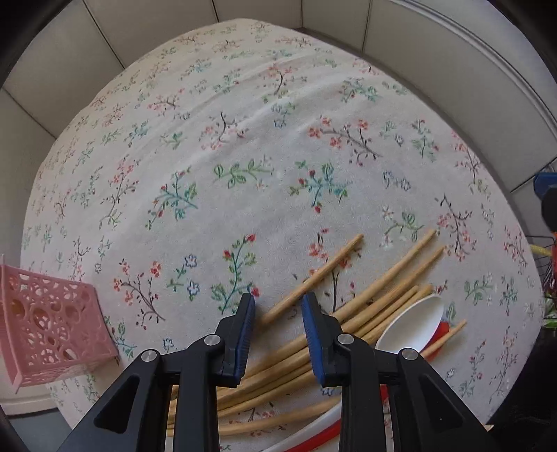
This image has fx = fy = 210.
measured distance the surface at (422,169) to the white spoon at (411,323) (millimetres)	126
camera depth of the surface at (448,146) (millimetres)	148
spatial distance the surface at (139,181) to the surface at (277,228) (millimetres)	140
